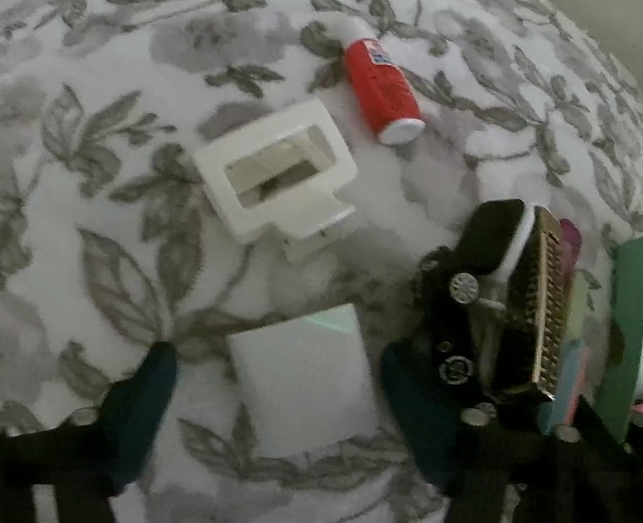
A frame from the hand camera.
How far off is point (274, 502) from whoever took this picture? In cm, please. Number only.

11.3

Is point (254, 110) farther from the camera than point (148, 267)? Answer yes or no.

Yes.

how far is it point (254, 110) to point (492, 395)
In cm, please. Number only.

15.2

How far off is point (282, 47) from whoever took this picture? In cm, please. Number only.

15.6

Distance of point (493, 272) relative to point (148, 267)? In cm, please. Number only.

13.1

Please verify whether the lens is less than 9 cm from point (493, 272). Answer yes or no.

No.

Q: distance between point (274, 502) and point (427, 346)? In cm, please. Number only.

8.4

